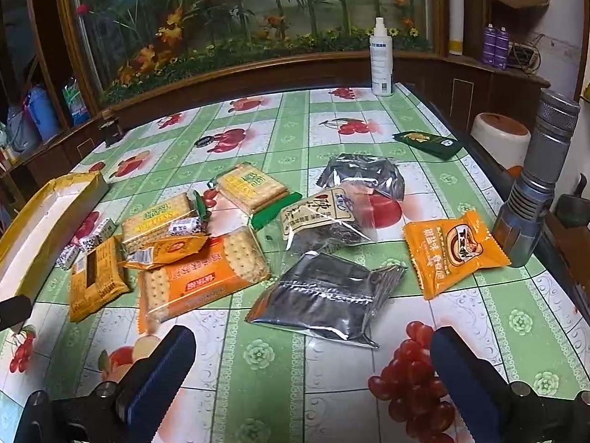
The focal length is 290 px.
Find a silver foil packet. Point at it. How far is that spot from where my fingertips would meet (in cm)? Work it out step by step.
Where the fingertips would meet: at (313, 325), depth ≈ 12.9 cm
Silver foil packet: at (377, 173), depth ≈ 29.1 cm
Ahead = object depth - fingertip depth = 29.1 - 12.9 = 16.2 cm
Right of the fingertips ≈ 6.8 cm
Down from the fingertips ≈ -11.2 cm
Straight-line distance = √(ahead² + right² + down²) = √(16.2² + 6.8² + (-11.2)²) = 20.8 cm
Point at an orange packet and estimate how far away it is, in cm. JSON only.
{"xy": [447, 249], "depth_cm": 21.5}
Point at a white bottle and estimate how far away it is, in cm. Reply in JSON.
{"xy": [379, 43], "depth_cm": 45.2}
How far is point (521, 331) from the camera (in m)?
0.171
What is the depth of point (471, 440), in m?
0.127
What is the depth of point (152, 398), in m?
0.067
